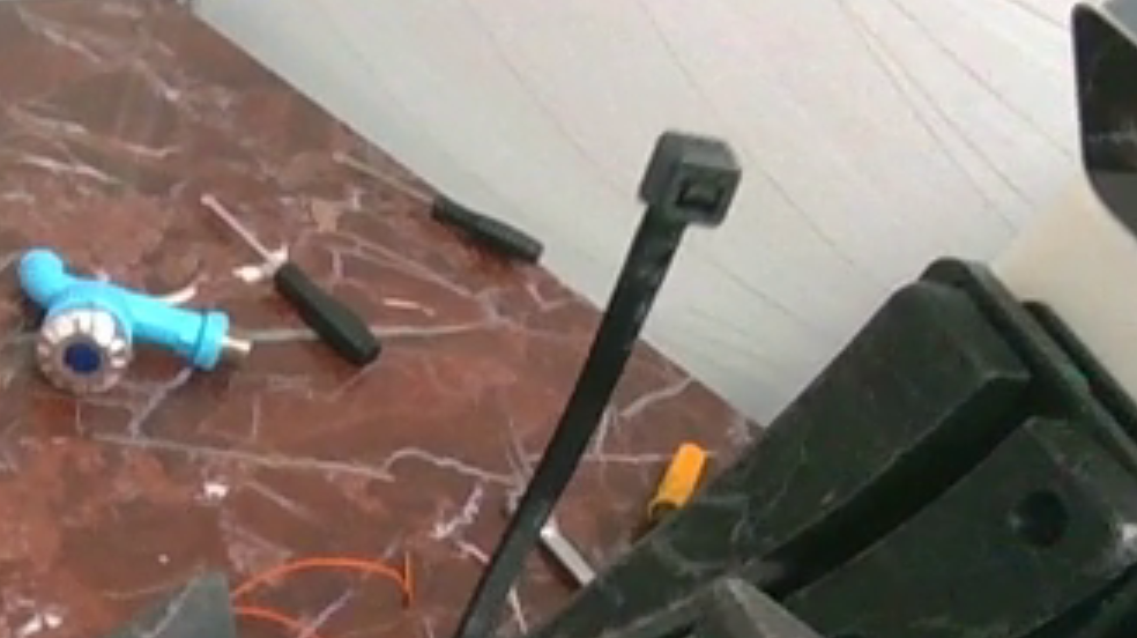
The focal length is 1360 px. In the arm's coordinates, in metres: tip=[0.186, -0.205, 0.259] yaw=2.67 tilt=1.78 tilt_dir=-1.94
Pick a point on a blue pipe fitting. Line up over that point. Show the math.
Blue pipe fitting: at (98, 320)
Going straight down, the gripper lands: below the picture
Gap right in the picture ≈ -0.051 m
Gap up in the picture ≈ 0.365 m
Picture right, in the arm's axes = (cos(yaw), sin(yaw)) = (cos(2.67), sin(2.67)) = (-0.891, 0.454)
Picture up, in the arm's axes = (-sin(yaw), cos(yaw)) = (-0.454, -0.891)
Move = gap right * picture right + gap up * picture up = -0.051 * (-0.891, 0.454) + 0.365 * (-0.454, -0.891) = (-0.120, -0.348) m
Goal = tip + move = (0.186, -0.205) + (-0.120, -0.348) = (0.066, -0.553) m
Length of the move = sqrt((-0.120)^2 + (-0.348)^2) = 0.368 m
Lined up already (within 0.02 m)? 0.368 >= 0.02, so no
